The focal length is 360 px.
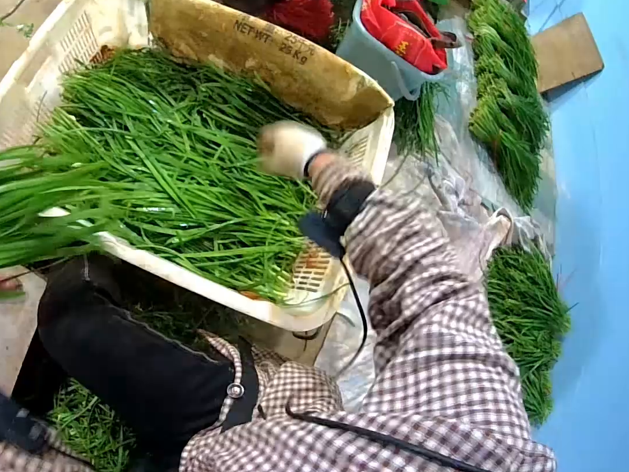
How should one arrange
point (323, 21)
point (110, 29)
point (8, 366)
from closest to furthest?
point (8, 366) < point (110, 29) < point (323, 21)

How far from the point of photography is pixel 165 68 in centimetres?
67.4

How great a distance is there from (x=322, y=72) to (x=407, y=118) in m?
0.587

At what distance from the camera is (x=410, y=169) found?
1.122 m

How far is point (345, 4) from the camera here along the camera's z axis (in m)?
1.092

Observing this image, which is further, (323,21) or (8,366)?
(323,21)

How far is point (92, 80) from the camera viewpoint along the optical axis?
577mm

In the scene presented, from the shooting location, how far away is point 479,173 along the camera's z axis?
125.6 cm

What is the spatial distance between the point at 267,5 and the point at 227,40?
50.7 cm

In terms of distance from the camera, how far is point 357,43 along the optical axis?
2.748 feet

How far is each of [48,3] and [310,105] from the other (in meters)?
0.971

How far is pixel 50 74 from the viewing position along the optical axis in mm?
492

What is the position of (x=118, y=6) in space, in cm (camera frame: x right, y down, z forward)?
(-39.3, -50.4, 56.4)

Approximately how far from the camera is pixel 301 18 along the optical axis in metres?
0.978

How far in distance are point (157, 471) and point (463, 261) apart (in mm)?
1106

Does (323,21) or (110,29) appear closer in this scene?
(110,29)

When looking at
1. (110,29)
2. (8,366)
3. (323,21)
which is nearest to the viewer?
(8,366)

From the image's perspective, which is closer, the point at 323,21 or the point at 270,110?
the point at 270,110

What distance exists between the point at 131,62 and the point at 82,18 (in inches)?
6.75

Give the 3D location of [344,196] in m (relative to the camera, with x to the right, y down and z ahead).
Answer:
(0.035, -0.044, 0.404)

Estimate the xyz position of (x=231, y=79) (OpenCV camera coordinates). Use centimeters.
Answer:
(-16.7, -33.9, 70.1)

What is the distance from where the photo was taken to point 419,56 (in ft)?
2.686

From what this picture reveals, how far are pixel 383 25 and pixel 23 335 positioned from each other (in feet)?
3.300
